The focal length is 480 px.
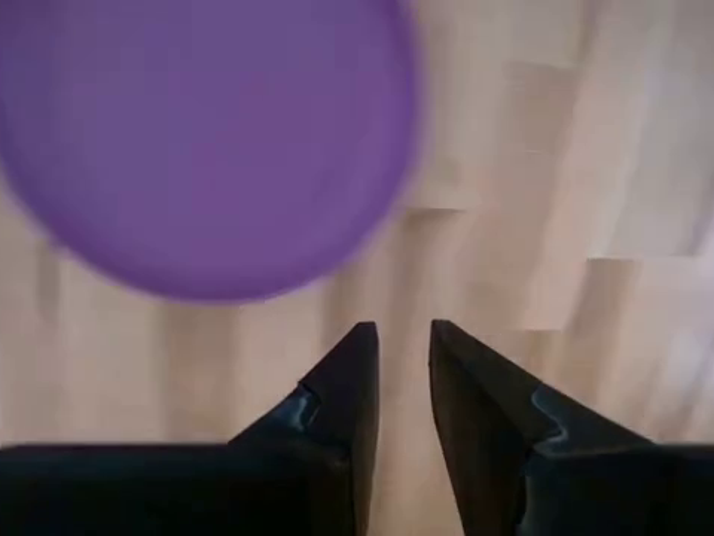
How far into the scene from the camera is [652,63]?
26.6cm

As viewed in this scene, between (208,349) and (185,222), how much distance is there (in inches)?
3.13

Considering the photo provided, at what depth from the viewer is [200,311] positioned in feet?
0.888

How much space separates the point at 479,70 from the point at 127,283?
207 millimetres

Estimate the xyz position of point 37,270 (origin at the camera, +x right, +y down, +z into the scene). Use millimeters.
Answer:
(-164, 1, 245)

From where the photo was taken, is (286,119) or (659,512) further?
(286,119)

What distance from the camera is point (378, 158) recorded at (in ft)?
0.812

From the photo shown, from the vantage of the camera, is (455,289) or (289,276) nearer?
(289,276)

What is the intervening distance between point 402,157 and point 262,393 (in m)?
0.166

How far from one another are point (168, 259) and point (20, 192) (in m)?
0.069

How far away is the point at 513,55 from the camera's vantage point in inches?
9.87

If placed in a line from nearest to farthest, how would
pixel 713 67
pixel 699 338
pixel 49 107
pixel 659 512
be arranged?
pixel 659 512, pixel 49 107, pixel 713 67, pixel 699 338

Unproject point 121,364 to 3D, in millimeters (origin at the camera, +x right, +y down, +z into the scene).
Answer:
(-134, 55, 272)

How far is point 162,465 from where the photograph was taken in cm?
3.4

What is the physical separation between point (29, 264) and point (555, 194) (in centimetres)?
29.1

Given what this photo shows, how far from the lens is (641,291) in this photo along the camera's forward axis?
32.3cm

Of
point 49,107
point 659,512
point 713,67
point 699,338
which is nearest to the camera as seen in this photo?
point 659,512

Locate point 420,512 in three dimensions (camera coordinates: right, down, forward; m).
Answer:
(0.048, 0.185, 0.360)

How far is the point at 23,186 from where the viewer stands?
0.697 ft

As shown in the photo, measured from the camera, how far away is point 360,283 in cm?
28.2

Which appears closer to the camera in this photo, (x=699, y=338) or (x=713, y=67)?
(x=713, y=67)

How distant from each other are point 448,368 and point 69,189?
207 millimetres

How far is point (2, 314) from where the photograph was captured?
24.9cm
